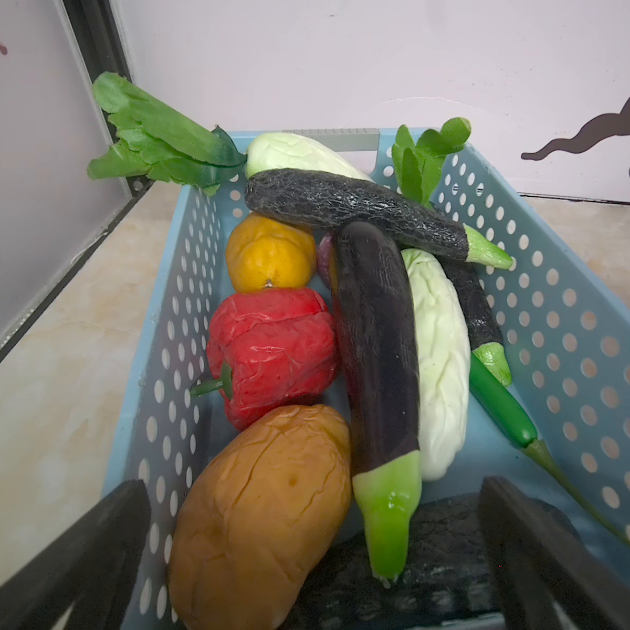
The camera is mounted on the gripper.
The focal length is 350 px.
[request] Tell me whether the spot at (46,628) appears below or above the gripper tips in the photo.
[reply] Below.
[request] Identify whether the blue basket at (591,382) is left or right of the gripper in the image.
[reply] Right.
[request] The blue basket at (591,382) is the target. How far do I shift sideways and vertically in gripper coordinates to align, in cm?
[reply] Right by 14 centimetres, down by 2 centimetres.
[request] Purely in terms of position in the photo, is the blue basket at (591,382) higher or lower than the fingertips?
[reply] Higher.
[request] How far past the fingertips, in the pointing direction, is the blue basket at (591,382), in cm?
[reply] 7 centimetres.
